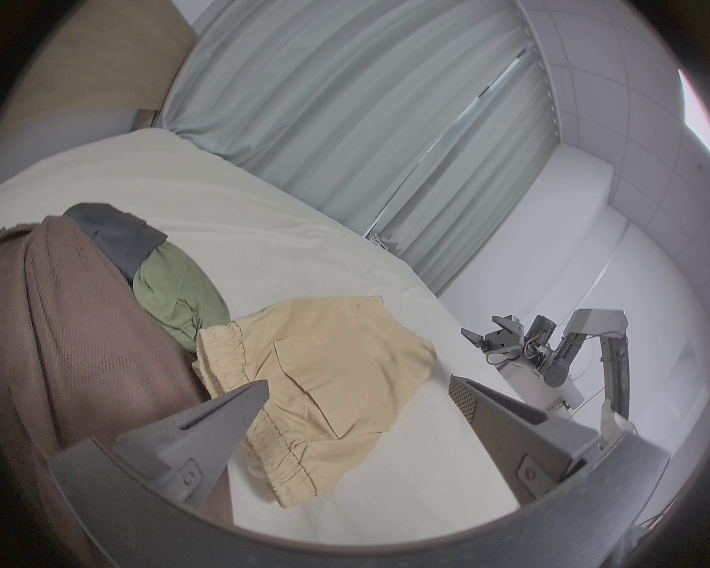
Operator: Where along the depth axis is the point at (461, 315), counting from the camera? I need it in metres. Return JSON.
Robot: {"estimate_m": 2.034}
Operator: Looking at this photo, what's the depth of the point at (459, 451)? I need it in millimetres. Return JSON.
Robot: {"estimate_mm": 262}
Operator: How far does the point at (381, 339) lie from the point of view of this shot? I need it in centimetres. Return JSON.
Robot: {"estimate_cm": 40.2}
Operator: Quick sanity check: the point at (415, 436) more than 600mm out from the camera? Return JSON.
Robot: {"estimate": false}
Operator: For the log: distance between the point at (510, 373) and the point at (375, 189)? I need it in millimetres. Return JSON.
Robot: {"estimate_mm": 2505}
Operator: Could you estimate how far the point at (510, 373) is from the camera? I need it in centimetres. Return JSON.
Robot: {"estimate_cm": 181.4}
